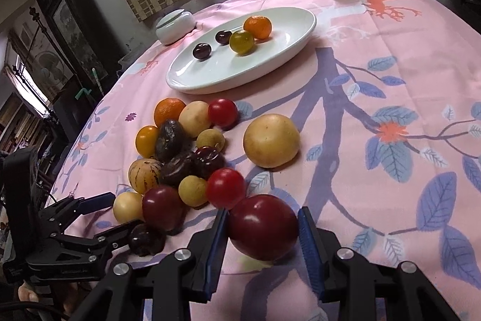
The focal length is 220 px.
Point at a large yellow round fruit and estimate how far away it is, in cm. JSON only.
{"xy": [271, 140], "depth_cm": 16.2}
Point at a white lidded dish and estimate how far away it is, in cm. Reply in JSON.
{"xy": [175, 26], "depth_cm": 54.1}
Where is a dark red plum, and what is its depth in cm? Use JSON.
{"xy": [263, 226], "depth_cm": 10.5}
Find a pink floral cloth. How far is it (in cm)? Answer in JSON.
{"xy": [409, 75], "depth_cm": 18.3}
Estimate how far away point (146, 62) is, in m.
0.563
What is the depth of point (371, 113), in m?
0.175
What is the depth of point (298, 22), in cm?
30.6
